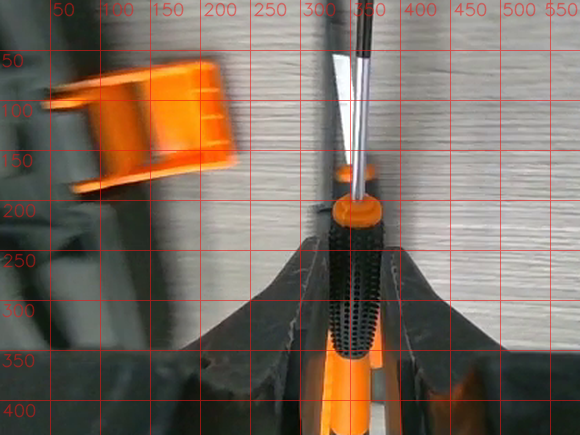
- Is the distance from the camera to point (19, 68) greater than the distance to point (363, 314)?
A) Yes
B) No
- A
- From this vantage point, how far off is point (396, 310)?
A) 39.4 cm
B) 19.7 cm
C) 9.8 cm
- C
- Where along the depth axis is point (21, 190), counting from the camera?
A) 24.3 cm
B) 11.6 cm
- A
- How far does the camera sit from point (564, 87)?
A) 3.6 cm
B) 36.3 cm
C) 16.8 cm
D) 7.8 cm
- C
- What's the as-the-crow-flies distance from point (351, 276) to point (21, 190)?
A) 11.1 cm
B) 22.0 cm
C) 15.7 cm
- C
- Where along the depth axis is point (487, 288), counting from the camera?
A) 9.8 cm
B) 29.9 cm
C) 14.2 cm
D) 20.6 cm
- D
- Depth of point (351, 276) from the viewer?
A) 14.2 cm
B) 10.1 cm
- A
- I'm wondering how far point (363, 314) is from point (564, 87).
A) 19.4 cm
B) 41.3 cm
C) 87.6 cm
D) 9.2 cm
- D
